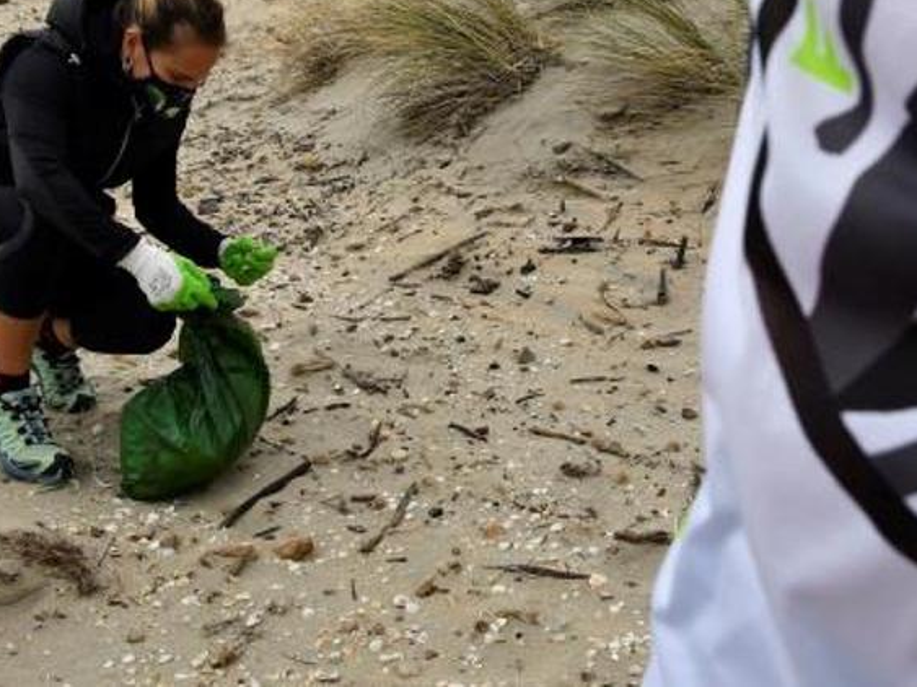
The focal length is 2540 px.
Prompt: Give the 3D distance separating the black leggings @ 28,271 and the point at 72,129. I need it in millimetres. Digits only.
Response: 280

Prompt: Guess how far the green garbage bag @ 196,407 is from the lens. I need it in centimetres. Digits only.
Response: 478.6

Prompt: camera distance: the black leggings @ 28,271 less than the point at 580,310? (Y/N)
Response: Y

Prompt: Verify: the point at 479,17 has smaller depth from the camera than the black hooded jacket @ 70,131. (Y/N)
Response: N

